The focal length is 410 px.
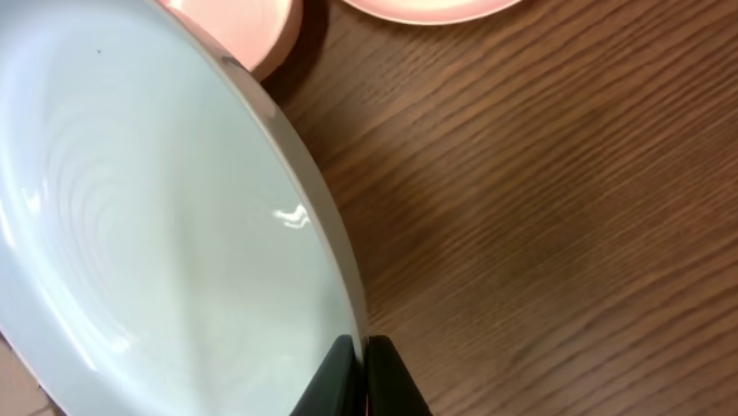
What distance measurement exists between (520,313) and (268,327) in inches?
6.84

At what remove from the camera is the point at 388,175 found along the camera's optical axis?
25.1 centimetres

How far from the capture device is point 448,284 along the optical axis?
0.25m

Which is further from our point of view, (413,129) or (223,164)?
(413,129)

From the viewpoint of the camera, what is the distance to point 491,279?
0.25 metres

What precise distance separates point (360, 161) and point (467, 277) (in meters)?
0.10

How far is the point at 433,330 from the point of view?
0.26 meters

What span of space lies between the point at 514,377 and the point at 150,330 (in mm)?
206

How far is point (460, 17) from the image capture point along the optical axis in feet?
0.75

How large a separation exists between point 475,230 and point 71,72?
20.5 centimetres

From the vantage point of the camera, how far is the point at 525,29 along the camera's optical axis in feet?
0.75

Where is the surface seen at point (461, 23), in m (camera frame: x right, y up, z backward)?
(0.053, 0.106, -0.235)

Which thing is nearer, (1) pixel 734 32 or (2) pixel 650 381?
(1) pixel 734 32

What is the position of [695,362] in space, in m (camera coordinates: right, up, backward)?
(0.182, -0.086, -0.231)

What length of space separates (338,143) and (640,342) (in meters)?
0.21

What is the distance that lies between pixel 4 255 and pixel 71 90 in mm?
86

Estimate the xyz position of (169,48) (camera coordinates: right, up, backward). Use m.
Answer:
(-0.053, 0.042, -0.106)

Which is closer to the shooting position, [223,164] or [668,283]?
[223,164]

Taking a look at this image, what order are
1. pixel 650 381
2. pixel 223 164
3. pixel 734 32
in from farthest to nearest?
1. pixel 650 381
2. pixel 734 32
3. pixel 223 164

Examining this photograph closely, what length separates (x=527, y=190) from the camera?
23.8 cm

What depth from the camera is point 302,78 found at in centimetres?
25.5

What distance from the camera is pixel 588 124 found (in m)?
0.23

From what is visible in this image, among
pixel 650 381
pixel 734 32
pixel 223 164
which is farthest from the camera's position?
pixel 650 381
